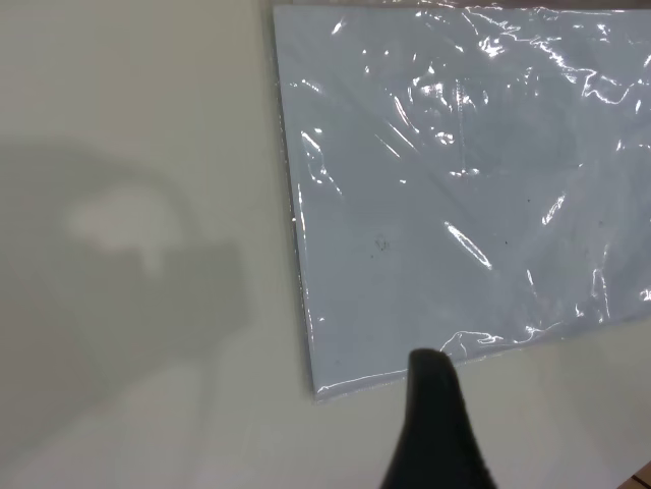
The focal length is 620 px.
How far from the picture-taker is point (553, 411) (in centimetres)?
44.7

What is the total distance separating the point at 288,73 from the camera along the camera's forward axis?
0.349 meters

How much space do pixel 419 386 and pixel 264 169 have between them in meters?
0.253

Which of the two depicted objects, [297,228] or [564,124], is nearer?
[297,228]

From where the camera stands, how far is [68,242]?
1.000 feet

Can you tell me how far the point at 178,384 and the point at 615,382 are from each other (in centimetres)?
32.8

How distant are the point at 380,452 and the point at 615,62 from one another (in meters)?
0.319

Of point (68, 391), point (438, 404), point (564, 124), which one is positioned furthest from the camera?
point (564, 124)

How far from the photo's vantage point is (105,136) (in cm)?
31.1

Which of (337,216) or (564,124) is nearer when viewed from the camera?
(337,216)

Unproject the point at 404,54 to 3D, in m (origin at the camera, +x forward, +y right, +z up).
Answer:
(0.380, 0.044, 0.120)

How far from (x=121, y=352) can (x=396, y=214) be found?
0.175m

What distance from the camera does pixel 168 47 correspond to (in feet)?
1.061

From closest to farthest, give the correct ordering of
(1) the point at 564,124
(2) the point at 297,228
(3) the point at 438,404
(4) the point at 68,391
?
(3) the point at 438,404 < (4) the point at 68,391 < (2) the point at 297,228 < (1) the point at 564,124

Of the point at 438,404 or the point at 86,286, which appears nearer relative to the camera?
the point at 438,404

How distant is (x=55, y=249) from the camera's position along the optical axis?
0.302 m

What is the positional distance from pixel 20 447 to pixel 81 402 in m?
0.033

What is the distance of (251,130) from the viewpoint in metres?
0.342

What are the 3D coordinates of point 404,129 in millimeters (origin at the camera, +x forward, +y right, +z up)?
(379, 44, 74)

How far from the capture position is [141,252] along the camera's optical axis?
1.047ft

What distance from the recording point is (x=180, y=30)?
1.069 feet

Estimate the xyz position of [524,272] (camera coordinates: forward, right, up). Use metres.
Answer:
(0.421, 0.129, -0.014)

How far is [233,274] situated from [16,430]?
0.126 m
